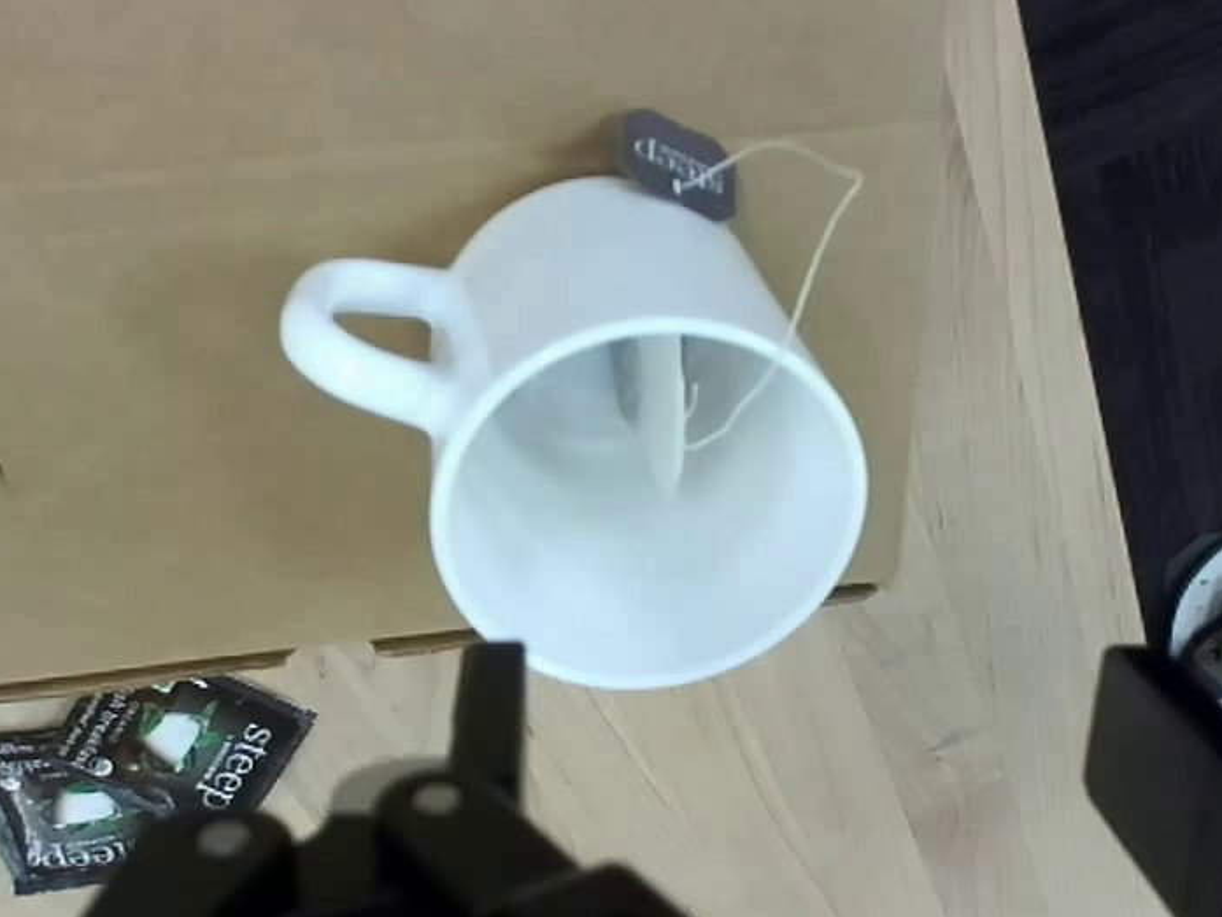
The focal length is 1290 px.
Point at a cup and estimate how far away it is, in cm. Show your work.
Pixel: (630, 568)
Opposite edges: (472, 238), (751, 656)
Span in pixels = √((751 − 472)² + (656 − 238)²) = 503 px
Physical span ≈ 10.5 cm
Depth = focal length × physical span / span in pixels = 1290 × 10.5 / 503 = 26.9 cm
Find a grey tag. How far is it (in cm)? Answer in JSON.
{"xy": [668, 153], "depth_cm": 27.4}
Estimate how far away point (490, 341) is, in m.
0.229
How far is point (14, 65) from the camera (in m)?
0.259
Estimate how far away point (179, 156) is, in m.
0.272
